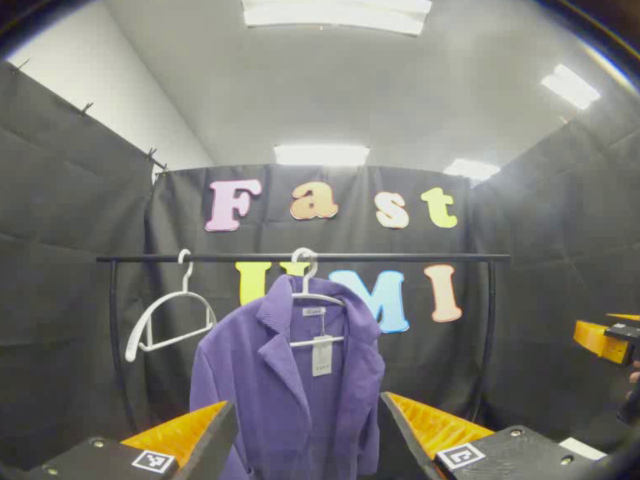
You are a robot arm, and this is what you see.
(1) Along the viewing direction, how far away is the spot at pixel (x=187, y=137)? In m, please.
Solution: 2.43 meters
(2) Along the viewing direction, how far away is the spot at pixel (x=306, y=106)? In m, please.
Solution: 2.48 meters
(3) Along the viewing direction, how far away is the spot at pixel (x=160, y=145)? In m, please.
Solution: 1.86 meters
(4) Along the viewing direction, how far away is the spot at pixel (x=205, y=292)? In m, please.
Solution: 1.15 meters
